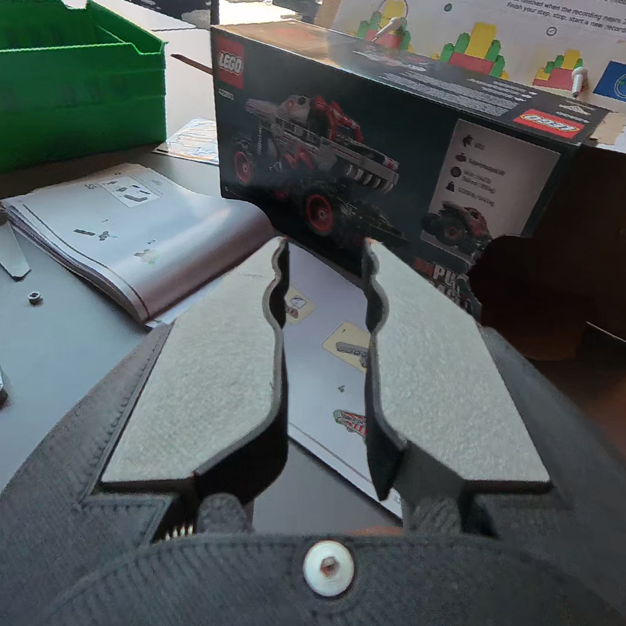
Check whether the distance from the camera to the set box @ x=384, y=157 exceeds 4 inches. (yes/no)
yes
Which is nearer in depth, the surface at x=404, y=77 or the surface at x=266, y=358?
surface at x=266, y=358
What's the distance to the surface at x=212, y=403 from the camera position (inches)? A rough figure will do. Just the number.
3
Which one's further back, the surface at x=15, y=441 or the surface at x=264, y=179?
surface at x=264, y=179
